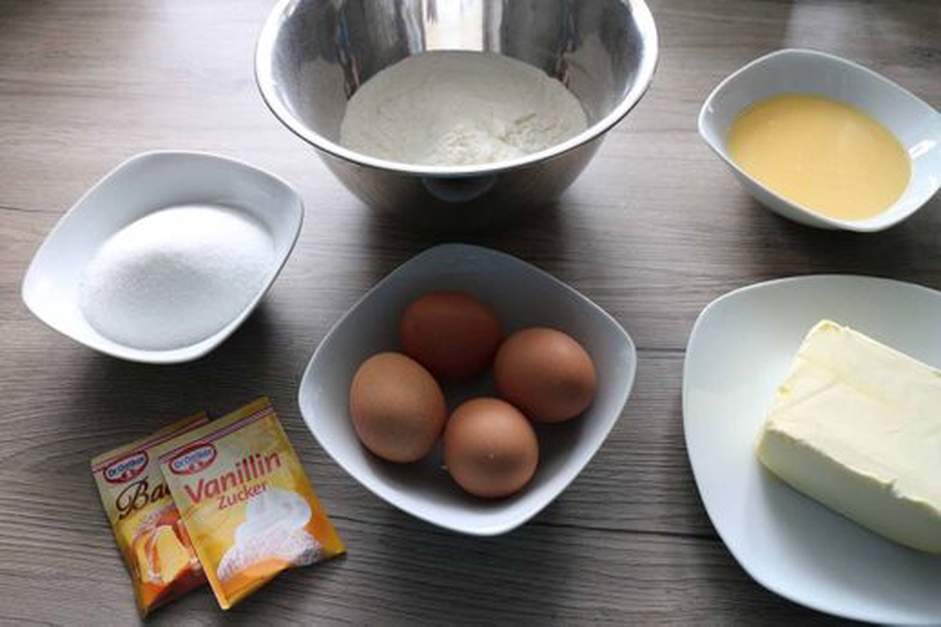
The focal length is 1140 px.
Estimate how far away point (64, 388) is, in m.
0.621
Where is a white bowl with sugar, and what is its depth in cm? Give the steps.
Location: (164, 254)
Edge pixels: (33, 312), (298, 200)
Apparent size = √((298 − 33)² + (312 − 200)²) = 288 px
Actual size ≈ 15.4 cm
Distance from the camera = focal length × actual size ÷ apparent size = 1140 × 15.4 ÷ 288 = 61.0 cm
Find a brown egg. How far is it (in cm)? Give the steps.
Location: (396, 408)
Edge pixels: (376, 356), (416, 459)
Apparent size = √((416 − 376)² + (459 − 356)²) = 110 px
Actual size ≈ 5.3 cm
Distance from the camera = focal length × actual size ÷ apparent size = 1140 × 5.3 ÷ 110 = 54.9 cm
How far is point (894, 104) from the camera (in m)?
0.685
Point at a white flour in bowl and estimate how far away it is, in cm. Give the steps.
Location: (459, 111)
Edge pixels: (345, 115), (581, 106)
Apparent size = √((581 − 345)² + (115 − 106)²) = 236 px
Actual size ≈ 14.0 cm
Distance from the camera = focal length × actual size ÷ apparent size = 1140 × 14.0 ÷ 236 = 67.6 cm
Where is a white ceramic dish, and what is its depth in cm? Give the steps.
Location: (514, 314)
Edge pixels: (303, 415), (633, 354)
Apparent size = √((633 − 303)² + (415 − 354)²) = 336 px
Actual size ≈ 16.7 cm
Distance from the camera = focal length × actual size ÷ apparent size = 1140 × 16.7 ÷ 336 = 56.7 cm
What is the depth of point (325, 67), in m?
0.674
